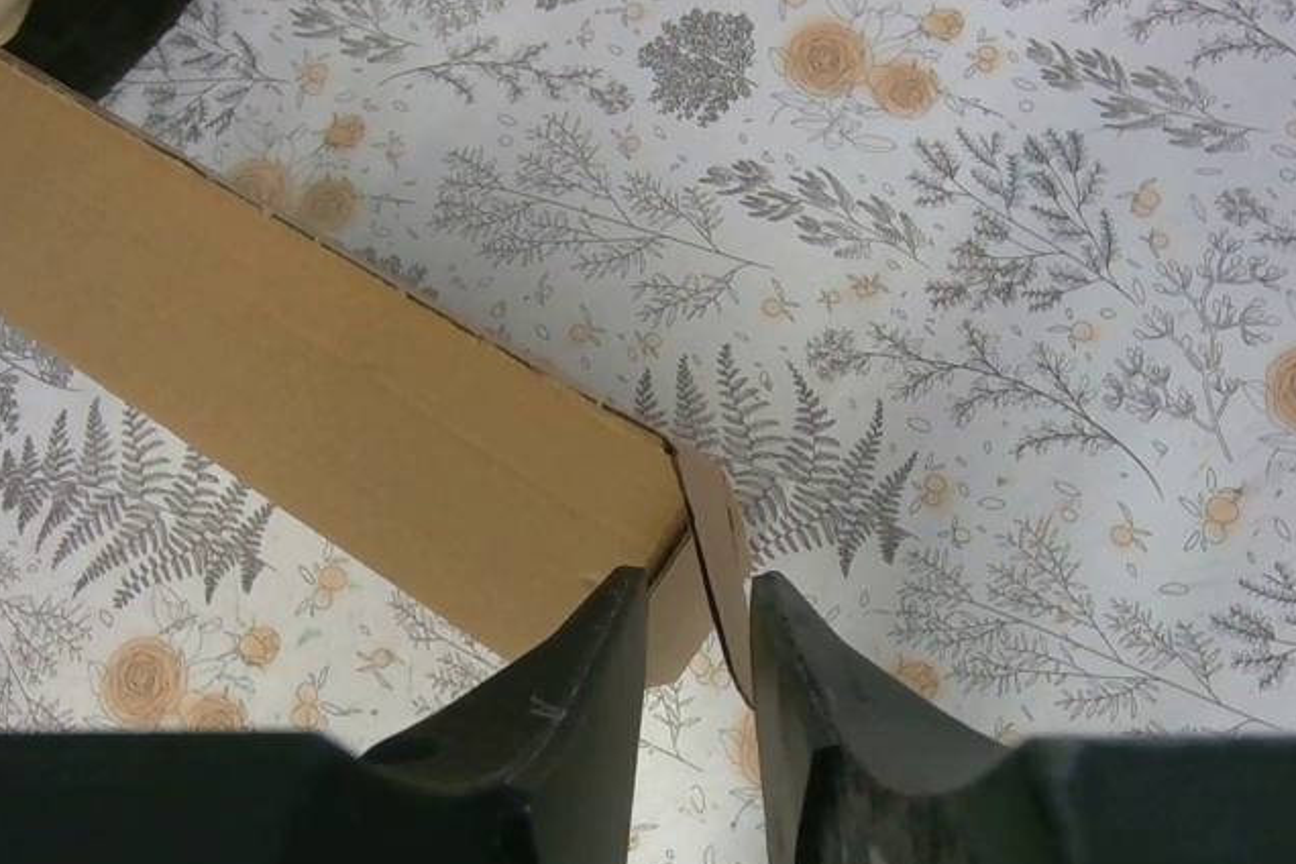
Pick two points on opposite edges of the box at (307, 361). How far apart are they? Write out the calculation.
Real span: about 5.9 cm
Edge pixels: (240, 478), (362, 268)
Span in the image = sqrt((362 - 240)^2 + (478 - 268)^2) = 243 px
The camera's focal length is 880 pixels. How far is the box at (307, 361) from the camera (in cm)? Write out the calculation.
Distance from the camera = focal length * real span / span in the image = 880 * 5.9 / 243 = 21.4 cm
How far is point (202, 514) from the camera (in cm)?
40.7
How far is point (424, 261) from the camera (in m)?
0.419
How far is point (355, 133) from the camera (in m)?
0.436
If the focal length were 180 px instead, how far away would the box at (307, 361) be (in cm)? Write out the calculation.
Distance from the camera = focal length * real span / span in the image = 180 * 5.9 / 243 = 4.4 cm
